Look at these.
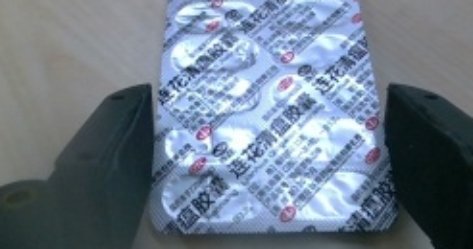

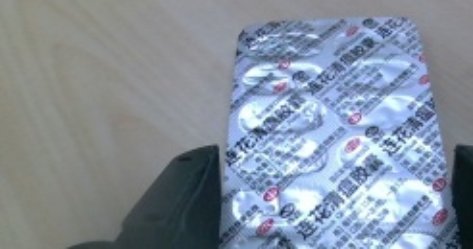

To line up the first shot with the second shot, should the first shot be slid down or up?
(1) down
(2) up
1
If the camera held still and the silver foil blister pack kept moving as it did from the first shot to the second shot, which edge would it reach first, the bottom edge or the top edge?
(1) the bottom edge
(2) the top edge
1
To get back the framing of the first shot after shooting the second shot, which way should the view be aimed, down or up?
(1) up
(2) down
2
